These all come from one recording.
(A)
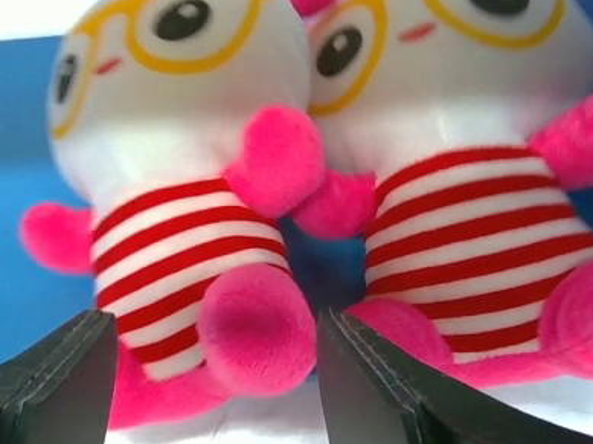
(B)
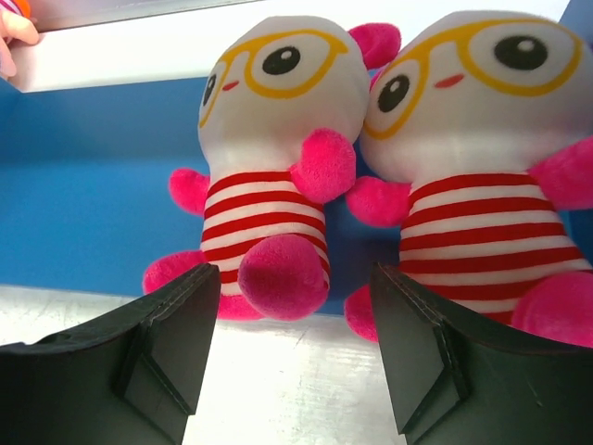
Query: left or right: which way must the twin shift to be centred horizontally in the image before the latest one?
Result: left
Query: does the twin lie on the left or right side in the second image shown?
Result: right
